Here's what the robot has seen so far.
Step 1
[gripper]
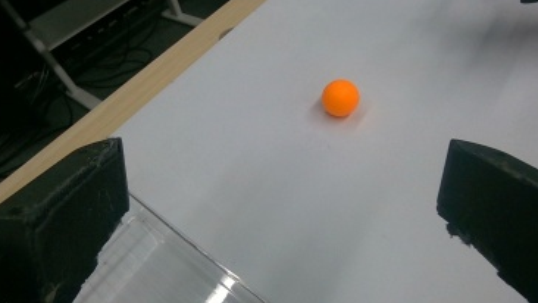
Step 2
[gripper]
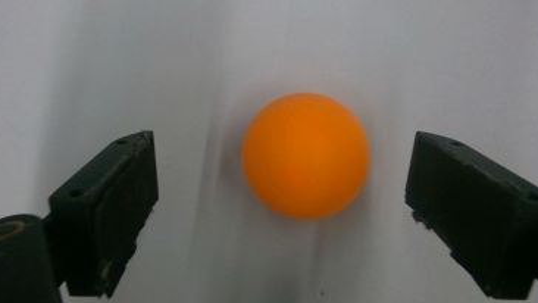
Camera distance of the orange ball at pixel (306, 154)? 0.090m
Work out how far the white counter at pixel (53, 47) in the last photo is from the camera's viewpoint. 0.143m
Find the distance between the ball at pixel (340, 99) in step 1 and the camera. 0.339m
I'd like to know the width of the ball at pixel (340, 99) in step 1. 0.040m
